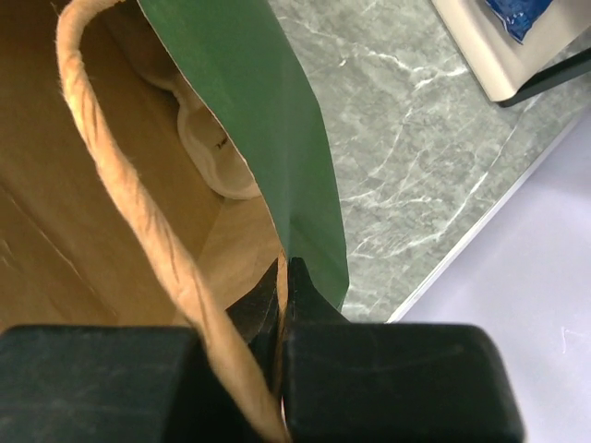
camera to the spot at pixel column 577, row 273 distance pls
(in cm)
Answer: 37.7 cm.
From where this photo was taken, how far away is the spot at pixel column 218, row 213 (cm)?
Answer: 33.8 cm.
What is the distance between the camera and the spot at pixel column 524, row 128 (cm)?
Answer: 42.9 cm.
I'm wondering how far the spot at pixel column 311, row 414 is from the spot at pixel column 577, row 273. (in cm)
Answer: 45.3 cm.
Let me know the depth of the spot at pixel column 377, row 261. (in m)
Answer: 0.448 m.
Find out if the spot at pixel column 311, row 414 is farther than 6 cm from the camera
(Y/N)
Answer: N.
